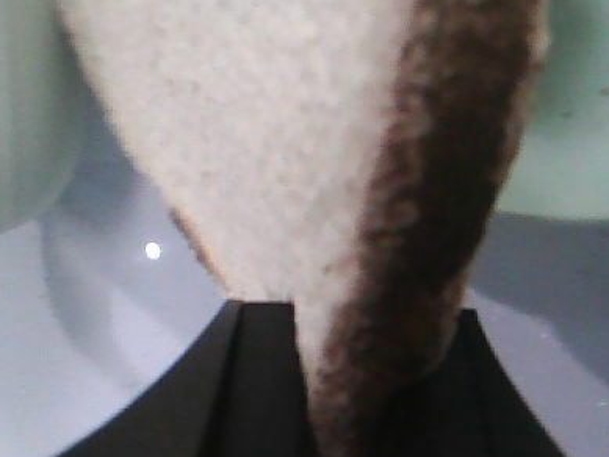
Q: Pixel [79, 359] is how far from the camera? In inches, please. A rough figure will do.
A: Depth: 12 in.
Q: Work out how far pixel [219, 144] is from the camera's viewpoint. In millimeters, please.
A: About 130 mm from the camera.
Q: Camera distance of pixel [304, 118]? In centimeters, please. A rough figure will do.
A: Somewhere near 10 cm.
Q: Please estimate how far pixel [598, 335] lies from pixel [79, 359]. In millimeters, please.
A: Best guess: 218 mm.
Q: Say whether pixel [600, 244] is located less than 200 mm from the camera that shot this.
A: yes
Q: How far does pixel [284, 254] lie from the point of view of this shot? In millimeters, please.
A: 121 mm, roughly.
